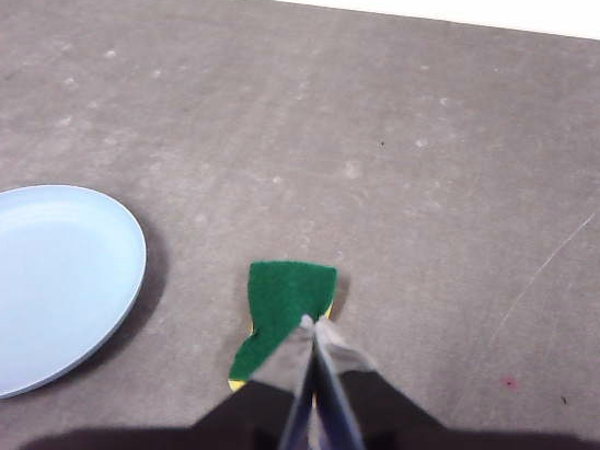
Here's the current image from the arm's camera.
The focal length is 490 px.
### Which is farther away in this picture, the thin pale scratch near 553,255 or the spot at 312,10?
the spot at 312,10

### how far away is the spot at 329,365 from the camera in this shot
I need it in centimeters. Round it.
10 centimeters

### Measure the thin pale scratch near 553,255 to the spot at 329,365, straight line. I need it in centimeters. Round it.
38 centimeters

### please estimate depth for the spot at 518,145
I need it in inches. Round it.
20 inches

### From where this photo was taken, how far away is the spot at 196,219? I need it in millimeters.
452 millimeters

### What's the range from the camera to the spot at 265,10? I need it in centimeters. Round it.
72 centimeters

